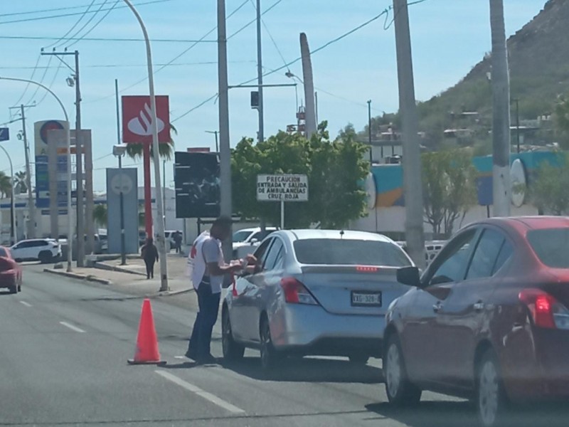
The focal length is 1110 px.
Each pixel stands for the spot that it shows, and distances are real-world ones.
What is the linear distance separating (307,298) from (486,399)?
4126mm

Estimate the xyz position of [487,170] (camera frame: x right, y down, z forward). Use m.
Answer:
(9.26, -1.96, 50.78)

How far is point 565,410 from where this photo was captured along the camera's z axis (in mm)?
7613

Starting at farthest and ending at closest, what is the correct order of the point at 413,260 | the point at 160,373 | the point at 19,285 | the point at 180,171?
the point at 180,171, the point at 19,285, the point at 413,260, the point at 160,373

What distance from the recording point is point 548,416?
7.93m

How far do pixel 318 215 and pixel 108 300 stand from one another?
1586cm

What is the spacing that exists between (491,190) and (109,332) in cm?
3103

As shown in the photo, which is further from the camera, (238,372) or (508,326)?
(238,372)

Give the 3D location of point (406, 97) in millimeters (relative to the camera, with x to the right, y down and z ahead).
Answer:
(2045, -1949, 18672)

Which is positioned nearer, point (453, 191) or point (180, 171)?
point (180, 171)

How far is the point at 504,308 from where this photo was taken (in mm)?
7727

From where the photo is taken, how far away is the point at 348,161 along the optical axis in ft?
151

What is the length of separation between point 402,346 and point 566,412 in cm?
238

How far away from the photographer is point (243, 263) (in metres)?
14.0

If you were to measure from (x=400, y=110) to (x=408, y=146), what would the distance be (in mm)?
758

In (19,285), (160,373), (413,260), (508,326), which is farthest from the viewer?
(19,285)

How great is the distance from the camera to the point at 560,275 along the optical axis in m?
7.53

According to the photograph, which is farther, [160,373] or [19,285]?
[19,285]

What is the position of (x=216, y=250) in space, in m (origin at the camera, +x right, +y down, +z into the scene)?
(-0.85, 0.47, 13.90)

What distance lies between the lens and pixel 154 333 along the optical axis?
46.5 ft

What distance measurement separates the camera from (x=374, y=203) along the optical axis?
57906 mm

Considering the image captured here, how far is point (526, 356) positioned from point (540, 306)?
0.34 meters

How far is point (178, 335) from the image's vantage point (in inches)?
734
